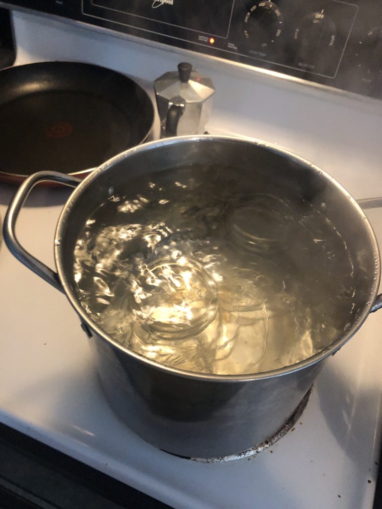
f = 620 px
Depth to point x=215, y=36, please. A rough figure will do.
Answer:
About 0.76m from the camera.
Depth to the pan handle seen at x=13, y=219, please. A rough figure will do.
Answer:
About 0.56m from the camera.
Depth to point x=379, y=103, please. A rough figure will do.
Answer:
About 0.74m from the camera.
